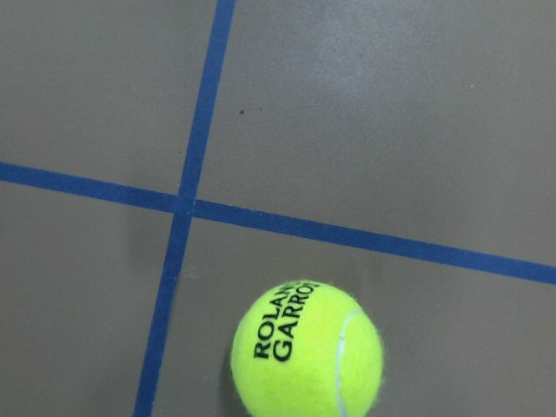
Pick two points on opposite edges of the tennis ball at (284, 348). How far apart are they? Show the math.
Real size ~ 6.7 cm
Opposite edges: (232, 348), (381, 348)
Size in pixels = 381 - 232 = 149 px
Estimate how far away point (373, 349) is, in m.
0.175
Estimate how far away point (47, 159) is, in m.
0.222
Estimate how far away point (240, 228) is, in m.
0.224
